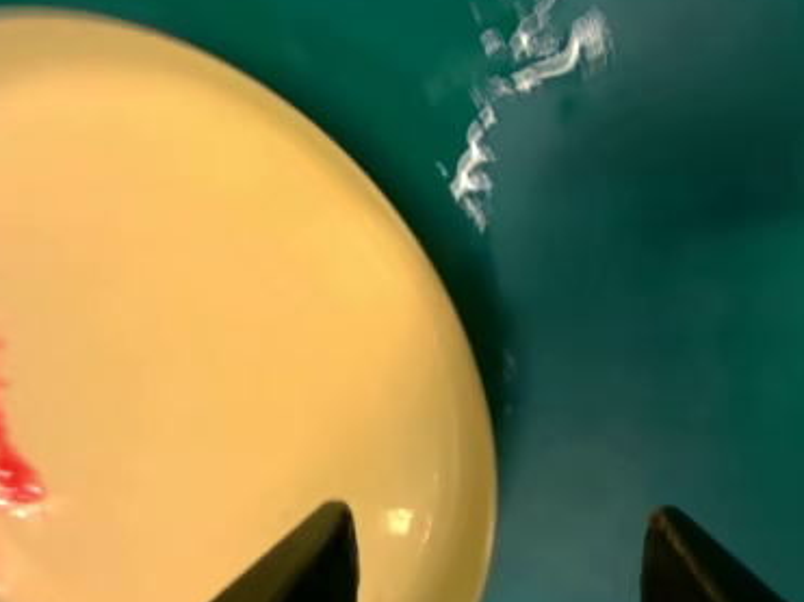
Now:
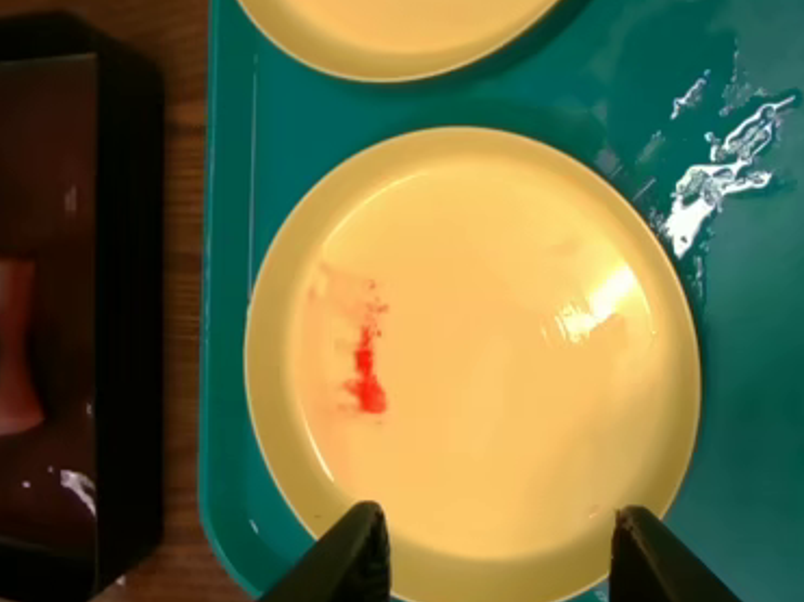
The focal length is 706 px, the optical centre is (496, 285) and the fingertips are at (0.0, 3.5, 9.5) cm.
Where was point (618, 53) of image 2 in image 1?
out of view
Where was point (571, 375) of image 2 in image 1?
[311, 373]
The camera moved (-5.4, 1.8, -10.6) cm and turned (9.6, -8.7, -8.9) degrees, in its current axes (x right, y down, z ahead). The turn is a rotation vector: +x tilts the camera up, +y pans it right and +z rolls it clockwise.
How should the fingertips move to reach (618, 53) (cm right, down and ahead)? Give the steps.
Same point in image 1: out of view, so can't triangulate
Depth: about 26.6 cm
Right of the camera = (x - centre x) * depth / focal length = (618 - 496) * 26.6 / 706 = 4.6 cm
Down from the camera = (y - centre y) * depth / focal length = (53 - 285) * 26.6 / 706 = -8.7 cm
Offset = (right, down, depth) - fingertips = (4.6, -8.7, 26.6) - (0.0, 3.5, 9.5) = (4.6, -12.2, 17.1) cm
Between the fingers? no
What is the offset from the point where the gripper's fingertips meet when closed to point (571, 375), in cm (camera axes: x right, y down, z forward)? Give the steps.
Same point in image 1: (311, 373)
Lens distortion: small
Without the rotation = (311, 373) rotated by (-9.6, 8.7, 8.9) degrees = (397, 470)
Parallax in x = 397 - 571 = -174 px
Pixels from centre = 397 - 496 = -99 px
Depth = (focal length * move right - pixels from centre * move ahead) / parallax = (706 * (-5.4) - (-99) * (-10.6)) / (-174) = (-3812.4 - 1049.4) / (-174) = -4861.8 / (-174) = 27.9 cm
Right of the camera = (x - centre x) * depth / focal length = (571 - 496) * 27.9 / 706 = 3.0 cm
Down from the camera = (y - centre y) * depth / focal length = (375 - 285) * 27.9 / 706 = 3.6 cm
Offset = (right, down, depth) - fingertips = (3.0, 3.6, 27.9) - (0.0, 3.5, 9.5) = (3.0, 0.1, 18.4) cm
Between the fingers? no
